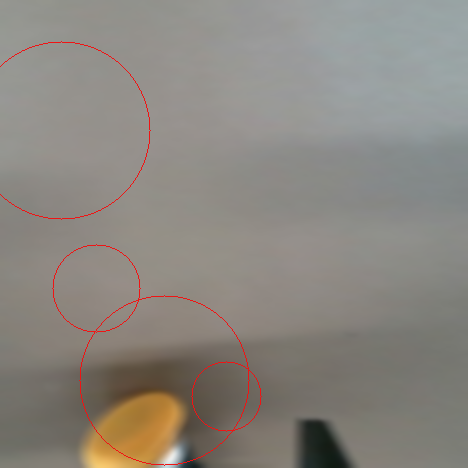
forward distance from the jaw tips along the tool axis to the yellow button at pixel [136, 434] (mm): 29
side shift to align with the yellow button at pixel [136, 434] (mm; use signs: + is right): -4
